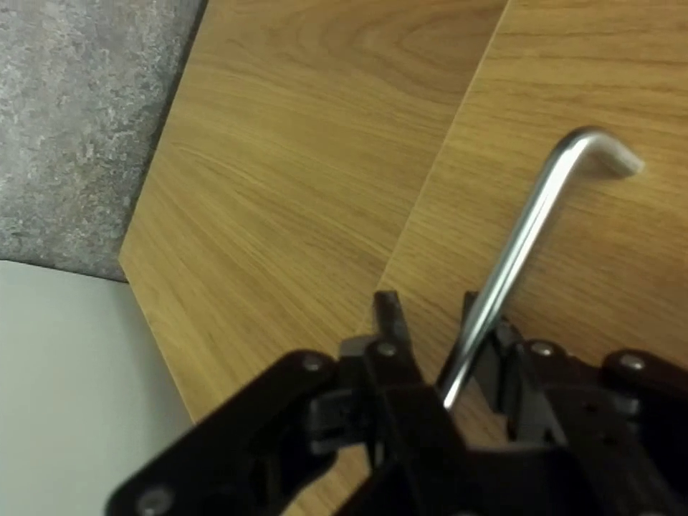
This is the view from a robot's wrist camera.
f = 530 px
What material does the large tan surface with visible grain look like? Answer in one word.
Wood
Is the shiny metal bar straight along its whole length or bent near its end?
The shiny metal bar is bent near its end.
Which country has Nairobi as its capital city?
Kenya
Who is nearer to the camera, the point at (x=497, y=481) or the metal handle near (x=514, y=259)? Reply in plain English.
That's the point at (x=497, y=481).
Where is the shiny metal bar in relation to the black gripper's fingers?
The metal bar is between the fingers of the black gripper.
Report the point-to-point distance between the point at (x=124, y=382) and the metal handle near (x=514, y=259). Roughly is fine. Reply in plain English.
That's roughly 50cm.
